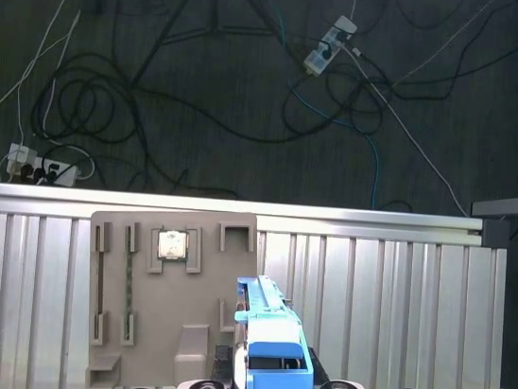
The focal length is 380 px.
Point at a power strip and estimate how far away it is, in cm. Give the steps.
Position in the image: (320, 58)
Opposite edges: (308, 73), (349, 21)
Span in the image = sqrt((349 - 308)**2 + (73 - 21)**2) = 66 px
Physical span ~ 24.5 cm
Distance from the camera = focal length * physical span / span in the image = 380 * 24.5 / 66 = 141.1 cm
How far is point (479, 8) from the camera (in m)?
1.380
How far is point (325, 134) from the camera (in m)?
1.337
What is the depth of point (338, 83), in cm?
134.3
